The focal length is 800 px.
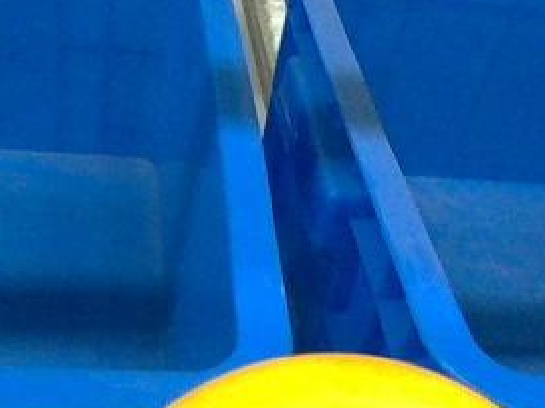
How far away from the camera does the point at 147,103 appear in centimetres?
48.3

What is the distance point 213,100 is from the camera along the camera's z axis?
317 millimetres

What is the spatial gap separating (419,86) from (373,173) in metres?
0.24

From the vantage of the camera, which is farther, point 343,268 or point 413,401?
point 343,268

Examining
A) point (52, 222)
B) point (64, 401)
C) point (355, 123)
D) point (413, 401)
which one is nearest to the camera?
point (413, 401)

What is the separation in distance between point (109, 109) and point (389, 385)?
424mm

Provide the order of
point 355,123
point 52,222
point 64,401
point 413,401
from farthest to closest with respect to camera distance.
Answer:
point 52,222 → point 355,123 → point 64,401 → point 413,401

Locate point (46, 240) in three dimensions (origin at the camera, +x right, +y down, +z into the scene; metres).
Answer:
(-0.130, 0.021, 0.449)

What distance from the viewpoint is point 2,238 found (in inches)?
17.47

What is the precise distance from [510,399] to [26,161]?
1.184ft

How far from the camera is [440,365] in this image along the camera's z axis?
0.724 feet

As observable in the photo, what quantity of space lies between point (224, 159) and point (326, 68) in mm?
83

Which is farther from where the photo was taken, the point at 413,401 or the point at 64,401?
the point at 64,401

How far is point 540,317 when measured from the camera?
487 millimetres

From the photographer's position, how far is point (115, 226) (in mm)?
464

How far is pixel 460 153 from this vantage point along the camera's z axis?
1.799 feet

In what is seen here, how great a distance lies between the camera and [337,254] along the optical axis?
0.32 metres

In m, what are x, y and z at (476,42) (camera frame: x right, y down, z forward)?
(0.118, -0.093, 0.495)

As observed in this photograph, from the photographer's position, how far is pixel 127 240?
459 mm

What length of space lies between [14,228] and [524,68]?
0.32 meters

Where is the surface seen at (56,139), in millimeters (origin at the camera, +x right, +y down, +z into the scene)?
(-135, -40, 495)

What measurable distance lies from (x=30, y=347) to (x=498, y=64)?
1.056 feet
